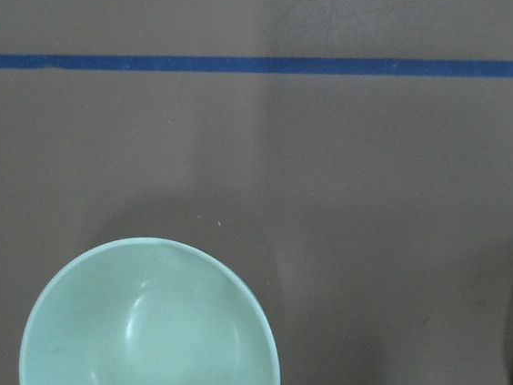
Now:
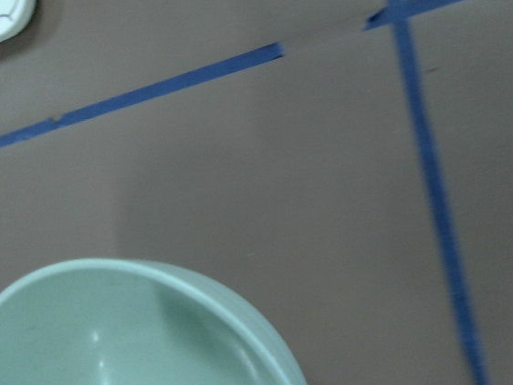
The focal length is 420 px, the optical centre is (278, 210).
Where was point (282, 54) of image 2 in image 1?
out of view
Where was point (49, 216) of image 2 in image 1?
out of view
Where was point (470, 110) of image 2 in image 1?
out of view
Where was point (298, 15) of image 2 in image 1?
out of view
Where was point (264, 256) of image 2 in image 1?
out of view
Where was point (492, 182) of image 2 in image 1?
out of view
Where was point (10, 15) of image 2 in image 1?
out of view
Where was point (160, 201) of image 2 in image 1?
out of view
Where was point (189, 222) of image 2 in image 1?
out of view
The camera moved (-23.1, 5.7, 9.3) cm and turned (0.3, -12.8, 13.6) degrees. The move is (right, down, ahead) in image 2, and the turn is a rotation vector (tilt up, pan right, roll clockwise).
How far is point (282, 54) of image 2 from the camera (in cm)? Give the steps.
In image 1: out of view, so can't triangulate
Depth ≈ 26.3 cm
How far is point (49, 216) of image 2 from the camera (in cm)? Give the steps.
In image 1: out of view, so can't triangulate
Depth ≈ 33.3 cm
